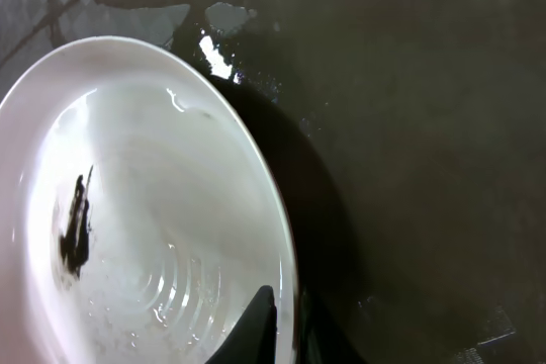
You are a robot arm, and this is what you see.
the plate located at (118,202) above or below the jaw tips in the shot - above
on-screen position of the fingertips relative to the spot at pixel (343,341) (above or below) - above
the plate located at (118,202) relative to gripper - 7.3 centimetres to the left, then 0.4 centimetres up, then 5.2 centimetres forward
